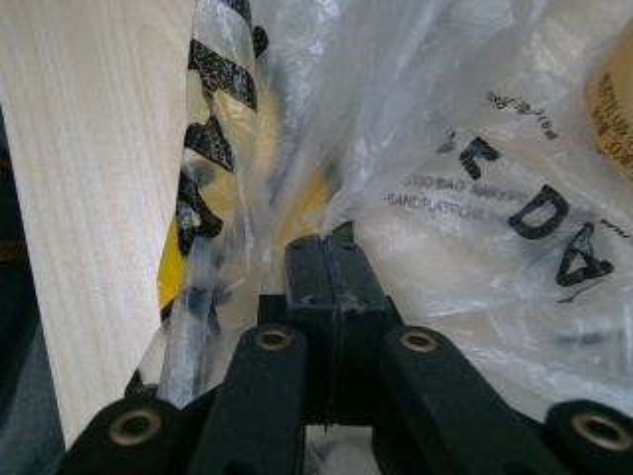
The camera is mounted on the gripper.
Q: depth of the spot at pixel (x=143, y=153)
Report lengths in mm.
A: approx. 148 millimeters
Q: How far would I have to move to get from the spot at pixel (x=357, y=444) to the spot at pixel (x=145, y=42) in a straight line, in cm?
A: approx. 16.3 centimeters
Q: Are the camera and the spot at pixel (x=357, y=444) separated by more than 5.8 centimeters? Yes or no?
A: yes
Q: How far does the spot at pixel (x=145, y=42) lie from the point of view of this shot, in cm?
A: approx. 16.7 centimeters
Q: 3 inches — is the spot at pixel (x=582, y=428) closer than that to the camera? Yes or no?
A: yes
